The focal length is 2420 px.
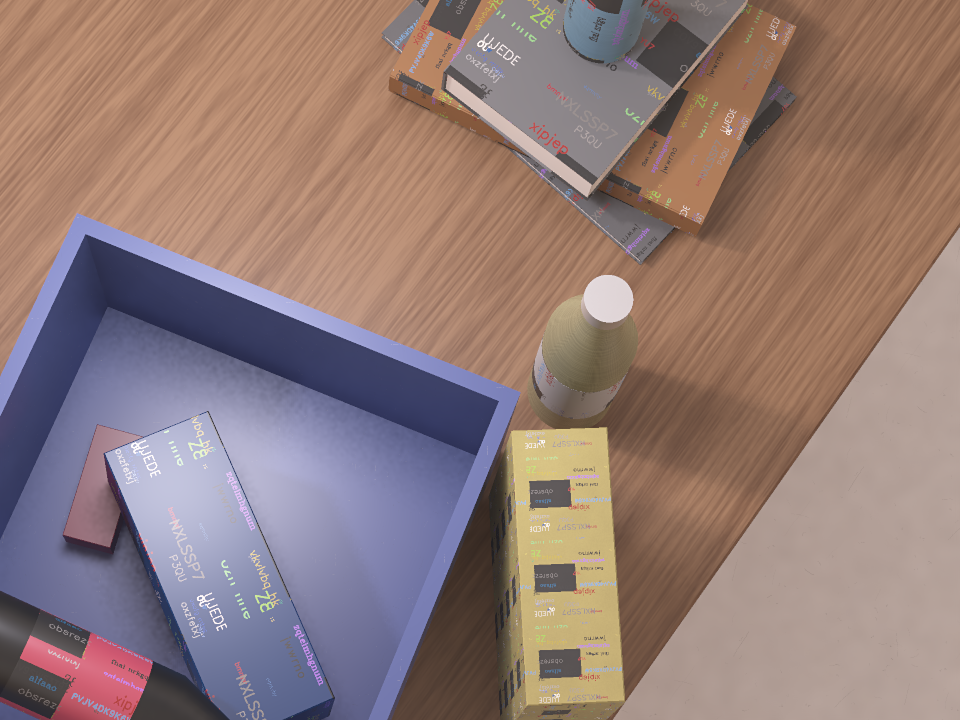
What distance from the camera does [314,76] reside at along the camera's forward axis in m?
1.732

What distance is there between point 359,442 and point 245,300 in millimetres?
187

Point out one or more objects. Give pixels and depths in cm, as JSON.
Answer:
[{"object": "bottle", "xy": [584, 355], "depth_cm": 152.1}, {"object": "box", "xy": [216, 575], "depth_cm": 153.3}]

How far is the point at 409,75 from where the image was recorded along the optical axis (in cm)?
169.6

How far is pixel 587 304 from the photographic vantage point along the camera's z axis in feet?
4.792

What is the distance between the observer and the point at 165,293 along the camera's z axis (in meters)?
1.578

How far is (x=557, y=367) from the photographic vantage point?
1.546m

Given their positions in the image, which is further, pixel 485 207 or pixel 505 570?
pixel 485 207

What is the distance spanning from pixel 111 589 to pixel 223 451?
144mm

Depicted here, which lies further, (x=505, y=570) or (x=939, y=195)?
(x=939, y=195)

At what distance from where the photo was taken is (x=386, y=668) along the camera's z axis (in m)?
1.626

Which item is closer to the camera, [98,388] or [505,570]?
[505,570]

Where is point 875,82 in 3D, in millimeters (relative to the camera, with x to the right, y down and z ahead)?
(287, -202, 1758)

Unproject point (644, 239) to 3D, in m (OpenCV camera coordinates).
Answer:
(0.116, -0.085, 1.707)

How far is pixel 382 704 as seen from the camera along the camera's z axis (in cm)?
145.3

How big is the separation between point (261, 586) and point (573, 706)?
0.737 ft

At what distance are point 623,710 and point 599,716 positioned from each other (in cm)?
75.0

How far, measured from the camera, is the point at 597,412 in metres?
1.635
